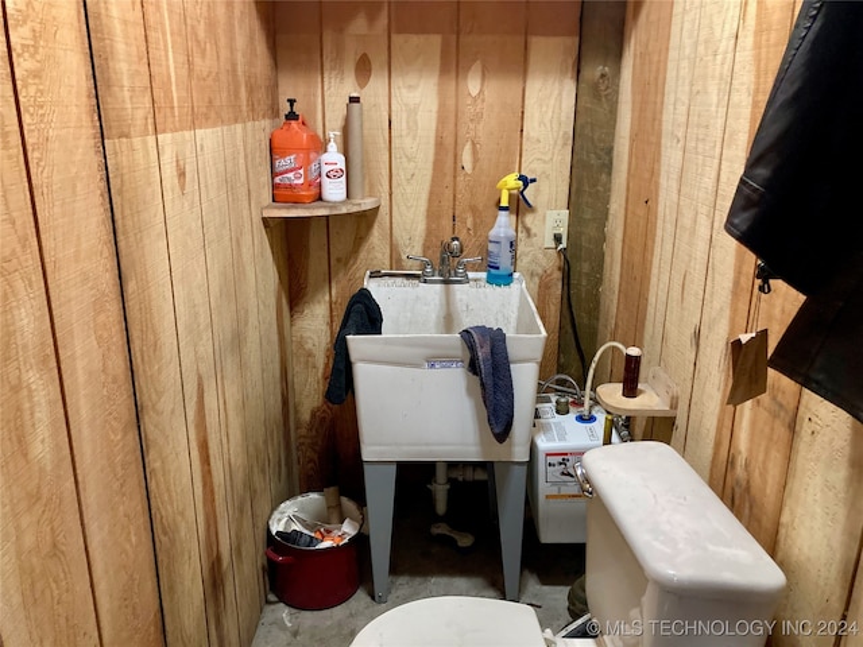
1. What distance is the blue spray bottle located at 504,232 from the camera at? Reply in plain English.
The blue spray bottle located at 504,232 lies at roughly 2.77 metres from the camera.
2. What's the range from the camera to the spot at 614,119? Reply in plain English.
The depth of the spot at 614,119 is 2.75 metres.
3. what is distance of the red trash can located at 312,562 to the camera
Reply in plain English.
The red trash can located at 312,562 lies at roughly 2.60 metres from the camera.
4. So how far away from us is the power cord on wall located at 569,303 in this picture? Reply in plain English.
The distance between the lens and the power cord on wall located at 569,303 is 2.92 metres.
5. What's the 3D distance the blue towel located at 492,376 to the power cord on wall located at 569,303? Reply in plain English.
Between the blue towel located at 492,376 and the power cord on wall located at 569,303, the distance is 0.62 metres.
